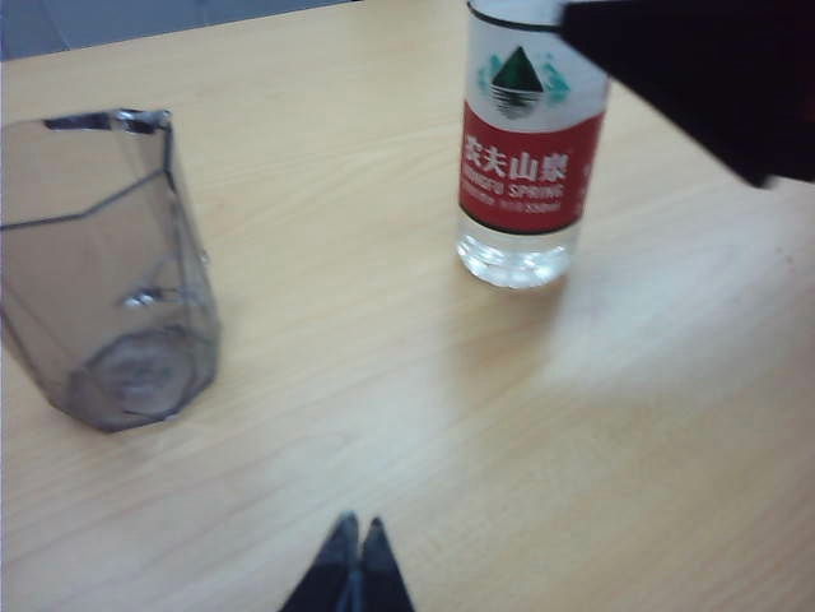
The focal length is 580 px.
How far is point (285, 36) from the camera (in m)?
0.610
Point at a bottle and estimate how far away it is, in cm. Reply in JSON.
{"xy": [536, 94], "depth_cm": 22.8}
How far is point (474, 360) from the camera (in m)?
0.263
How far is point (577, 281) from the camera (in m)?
0.305
